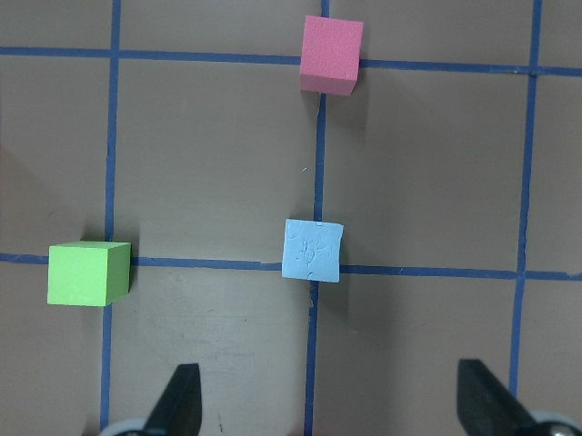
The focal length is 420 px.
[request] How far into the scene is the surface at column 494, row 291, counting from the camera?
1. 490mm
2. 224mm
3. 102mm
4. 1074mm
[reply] 1.
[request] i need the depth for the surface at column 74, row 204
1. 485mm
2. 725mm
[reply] 1.
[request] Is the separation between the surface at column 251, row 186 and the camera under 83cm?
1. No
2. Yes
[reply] 2.
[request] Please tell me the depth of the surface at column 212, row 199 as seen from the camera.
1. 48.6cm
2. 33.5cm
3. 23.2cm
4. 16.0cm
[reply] 1.
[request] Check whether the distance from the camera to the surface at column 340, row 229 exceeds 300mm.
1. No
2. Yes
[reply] 2.
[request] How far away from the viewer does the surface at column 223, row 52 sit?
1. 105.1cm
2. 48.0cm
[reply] 2.
